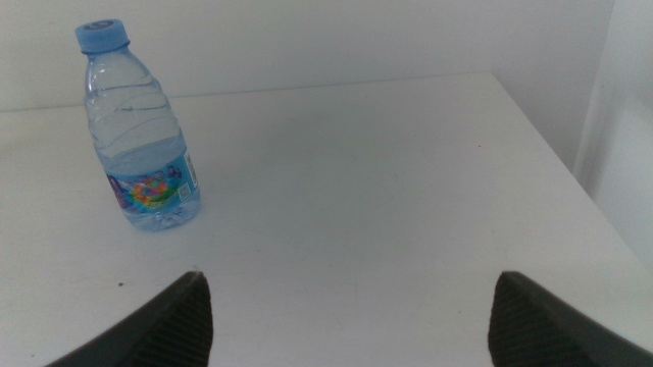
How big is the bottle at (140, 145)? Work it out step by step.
Actual size ≈ 16.1 cm
Edge pixels: (87, 23), (174, 224)
Size in pixels = √((174 - 87)² + (224 - 23)²) = 219 px
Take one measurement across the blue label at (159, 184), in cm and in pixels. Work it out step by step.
Actual size ≈ 6.2 cm
Edge pixels: (116, 197), (194, 175)
Size in pixels = √((194 - 116)² + (197 - 175)²) = 81 px
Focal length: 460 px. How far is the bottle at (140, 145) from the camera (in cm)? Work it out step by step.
Depth = focal length × actual size / size in pixels = 460 × 16.1 / 219 = 33.8 cm
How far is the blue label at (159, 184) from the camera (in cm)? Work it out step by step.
Depth = focal length × actual size / size in pixels = 460 × 6.2 / 81 = 35.2 cm
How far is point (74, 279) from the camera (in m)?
0.345
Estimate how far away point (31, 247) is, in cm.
38.1
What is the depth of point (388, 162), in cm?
45.0
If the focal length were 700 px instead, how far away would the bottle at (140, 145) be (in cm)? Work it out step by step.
Depth = focal length × actual size / size in pixels = 700 × 16.1 / 219 = 51.5 cm
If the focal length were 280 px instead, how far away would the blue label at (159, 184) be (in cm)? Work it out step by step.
Depth = focal length × actual size / size in pixels = 280 × 6.2 / 81 = 21.4 cm
